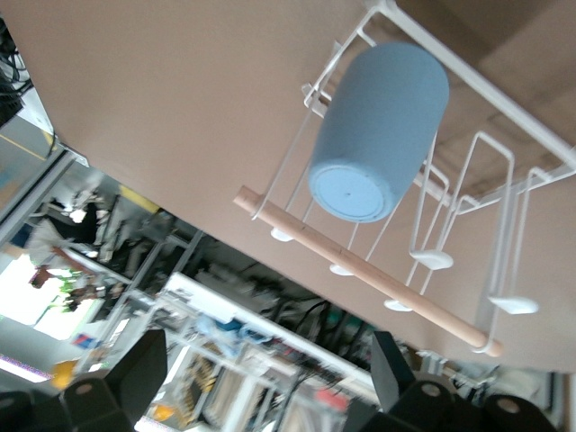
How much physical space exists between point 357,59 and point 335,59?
0.09m

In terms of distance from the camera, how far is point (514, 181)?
0.35 m

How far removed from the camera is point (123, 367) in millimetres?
118

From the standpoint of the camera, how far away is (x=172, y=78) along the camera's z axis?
0.45m

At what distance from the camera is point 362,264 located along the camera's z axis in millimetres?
261

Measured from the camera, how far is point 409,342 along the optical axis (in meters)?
1.03

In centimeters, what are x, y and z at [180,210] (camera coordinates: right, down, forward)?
(-27.4, -2.4, 86.5)

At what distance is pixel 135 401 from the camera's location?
0.398 feet

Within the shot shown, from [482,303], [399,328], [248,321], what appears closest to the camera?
[482,303]

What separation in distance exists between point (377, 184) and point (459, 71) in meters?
0.16

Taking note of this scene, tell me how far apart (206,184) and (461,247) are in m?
0.46

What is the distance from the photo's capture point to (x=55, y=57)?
20.35 inches

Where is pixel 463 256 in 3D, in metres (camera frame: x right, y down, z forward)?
(0.259, 0.056, 0.522)

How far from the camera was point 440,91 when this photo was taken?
0.22 metres

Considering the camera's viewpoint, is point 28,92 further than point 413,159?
Yes

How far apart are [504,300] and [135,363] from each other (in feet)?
0.80

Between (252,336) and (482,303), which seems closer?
(482,303)

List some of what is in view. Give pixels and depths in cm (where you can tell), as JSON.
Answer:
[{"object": "white wire cup holder", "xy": [519, 305]}, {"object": "light-blue cup", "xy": [378, 136], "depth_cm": 19.0}]
